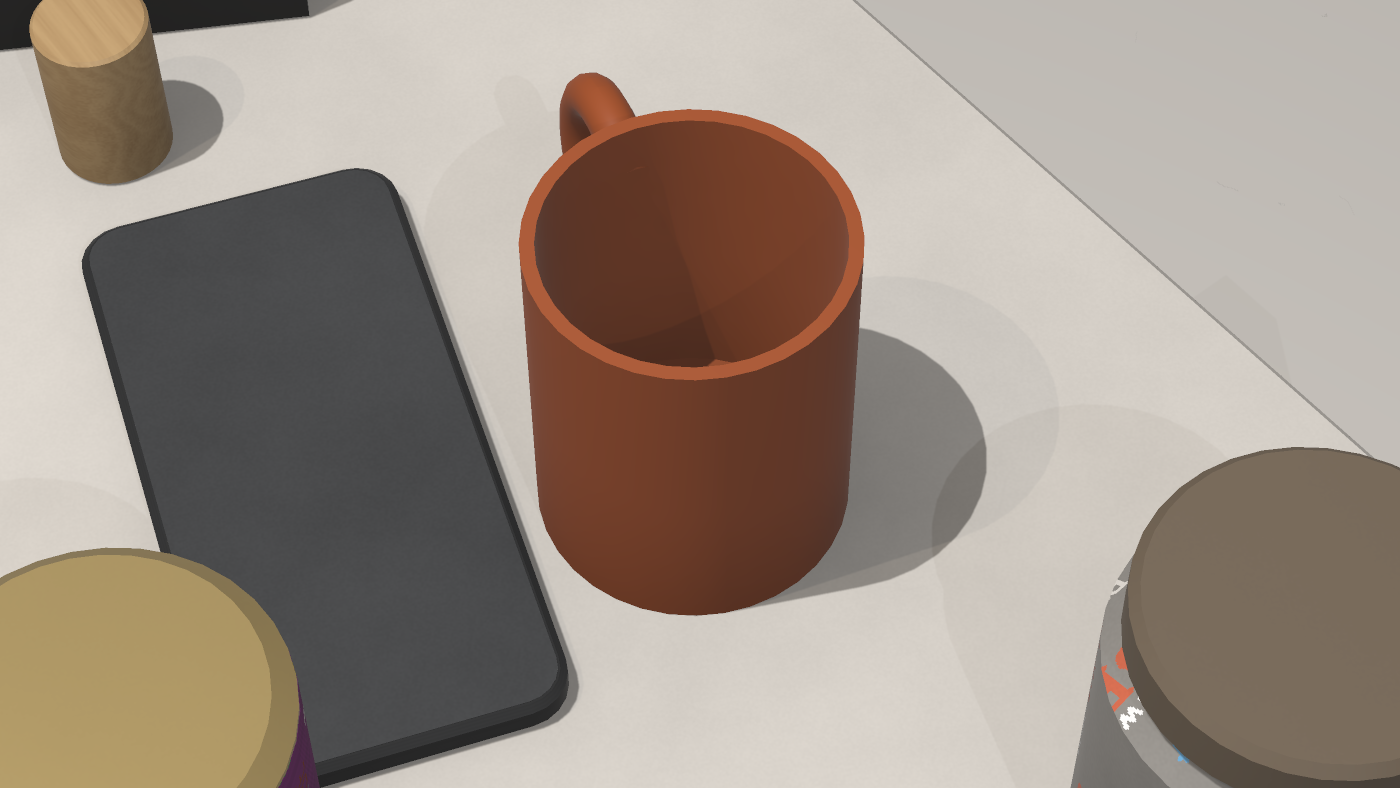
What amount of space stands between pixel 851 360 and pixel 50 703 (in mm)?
187

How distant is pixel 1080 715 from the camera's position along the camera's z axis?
64.7 centimetres

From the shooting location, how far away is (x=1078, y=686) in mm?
651

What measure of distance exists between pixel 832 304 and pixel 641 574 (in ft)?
0.267

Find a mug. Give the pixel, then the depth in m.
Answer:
(689,289), 0.675 m

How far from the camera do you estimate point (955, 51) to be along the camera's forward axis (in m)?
1.799

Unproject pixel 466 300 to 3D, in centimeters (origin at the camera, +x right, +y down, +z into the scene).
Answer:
(-5.3, -2.1, 71.0)

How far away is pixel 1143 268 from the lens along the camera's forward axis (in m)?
0.715

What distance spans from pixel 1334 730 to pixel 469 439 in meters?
0.219

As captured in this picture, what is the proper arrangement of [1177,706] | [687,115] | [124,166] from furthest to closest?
[124,166], [687,115], [1177,706]

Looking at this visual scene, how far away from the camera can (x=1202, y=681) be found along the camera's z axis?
1.764 feet

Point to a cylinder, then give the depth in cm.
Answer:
(102, 87), 70.2 cm

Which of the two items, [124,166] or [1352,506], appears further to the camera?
[124,166]

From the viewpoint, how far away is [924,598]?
2.177ft

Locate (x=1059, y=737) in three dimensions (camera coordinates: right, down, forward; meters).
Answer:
(0.073, 0.070, 0.644)

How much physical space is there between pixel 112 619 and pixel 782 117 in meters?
0.272

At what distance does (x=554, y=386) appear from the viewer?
0.618 meters

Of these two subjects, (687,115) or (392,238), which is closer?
(687,115)

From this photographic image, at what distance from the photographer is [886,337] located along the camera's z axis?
0.704 metres
